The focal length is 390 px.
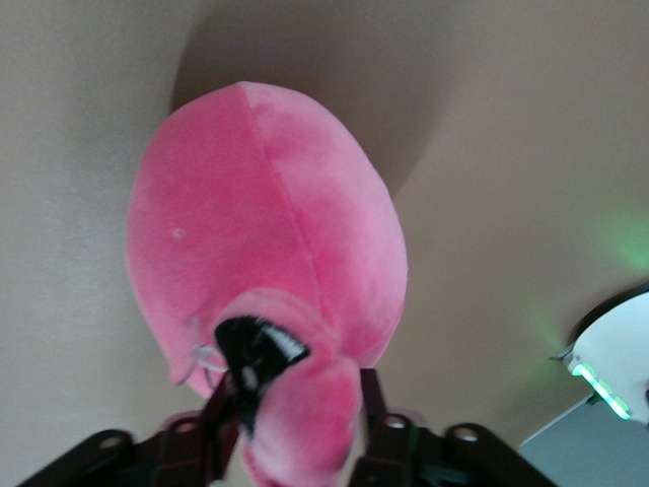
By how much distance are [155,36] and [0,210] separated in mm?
146

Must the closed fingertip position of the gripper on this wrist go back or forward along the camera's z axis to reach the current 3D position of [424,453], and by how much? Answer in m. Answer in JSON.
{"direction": "back", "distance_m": 0.056}

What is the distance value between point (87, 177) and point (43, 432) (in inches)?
12.40

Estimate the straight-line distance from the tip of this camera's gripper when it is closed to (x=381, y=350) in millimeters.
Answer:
38

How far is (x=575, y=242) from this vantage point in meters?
0.384

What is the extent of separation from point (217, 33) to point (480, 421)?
2.194ft

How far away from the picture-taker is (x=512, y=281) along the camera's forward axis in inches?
15.89

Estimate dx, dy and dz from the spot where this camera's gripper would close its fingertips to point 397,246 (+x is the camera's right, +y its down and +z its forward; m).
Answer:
(0.043, -0.059, 0.019)

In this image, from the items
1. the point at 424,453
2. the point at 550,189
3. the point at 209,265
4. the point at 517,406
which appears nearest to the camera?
the point at 424,453

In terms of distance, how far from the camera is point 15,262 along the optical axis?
26.2 centimetres

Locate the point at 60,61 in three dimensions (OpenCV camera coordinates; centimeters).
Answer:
(-13.3, -9.2, 19.4)

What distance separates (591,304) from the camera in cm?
47.3

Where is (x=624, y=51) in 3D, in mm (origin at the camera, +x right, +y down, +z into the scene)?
(198, -129, 260)

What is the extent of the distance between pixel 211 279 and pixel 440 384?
0.446 meters

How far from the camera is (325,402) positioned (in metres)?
0.128

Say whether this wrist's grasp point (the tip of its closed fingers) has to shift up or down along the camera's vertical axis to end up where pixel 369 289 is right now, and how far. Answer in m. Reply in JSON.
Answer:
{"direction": "up", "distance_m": 0.041}

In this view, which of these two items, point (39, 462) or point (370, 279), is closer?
point (370, 279)

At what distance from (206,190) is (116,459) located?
99mm

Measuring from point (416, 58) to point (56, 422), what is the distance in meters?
0.461

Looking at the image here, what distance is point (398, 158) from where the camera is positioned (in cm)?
27.6

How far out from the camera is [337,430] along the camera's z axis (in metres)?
0.127

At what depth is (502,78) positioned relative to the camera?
0.831ft

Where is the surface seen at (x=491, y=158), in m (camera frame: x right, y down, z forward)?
(0.124, -0.065, 0.294)

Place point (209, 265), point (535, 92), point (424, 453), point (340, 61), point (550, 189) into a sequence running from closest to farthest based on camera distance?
1. point (424, 453)
2. point (209, 265)
3. point (340, 61)
4. point (535, 92)
5. point (550, 189)

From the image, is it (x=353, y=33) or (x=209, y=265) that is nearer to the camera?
(x=209, y=265)

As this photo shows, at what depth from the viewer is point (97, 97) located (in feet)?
0.684

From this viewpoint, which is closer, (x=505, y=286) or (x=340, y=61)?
(x=340, y=61)
